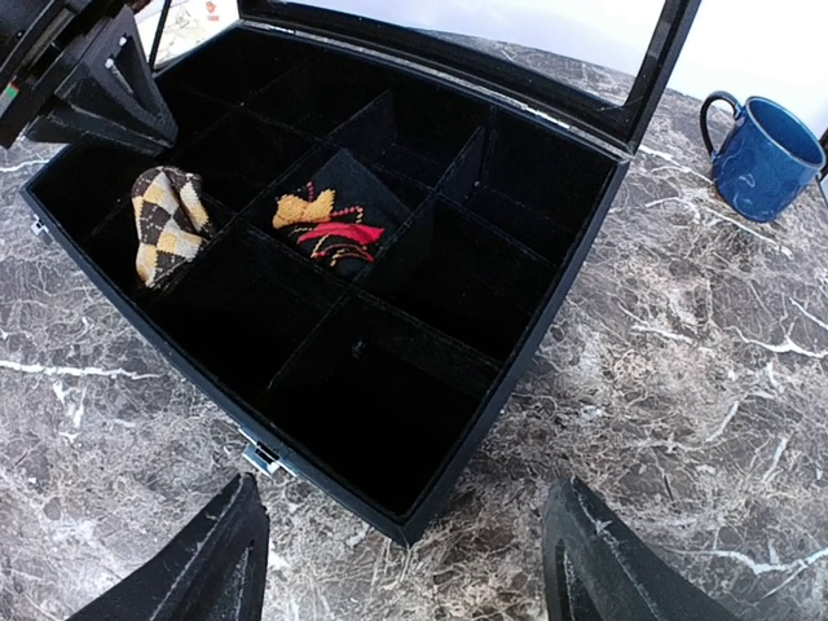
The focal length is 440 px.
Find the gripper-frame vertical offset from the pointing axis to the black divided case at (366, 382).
down: 0.055 metres
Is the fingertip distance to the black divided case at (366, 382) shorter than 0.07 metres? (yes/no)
no
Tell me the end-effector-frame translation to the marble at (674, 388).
right: 0.174 metres; down: 0.064 metres; forward: 0.137 metres
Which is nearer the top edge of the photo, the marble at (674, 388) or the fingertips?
the marble at (674, 388)
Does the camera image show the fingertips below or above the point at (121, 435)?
below
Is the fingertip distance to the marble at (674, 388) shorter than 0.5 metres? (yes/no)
yes
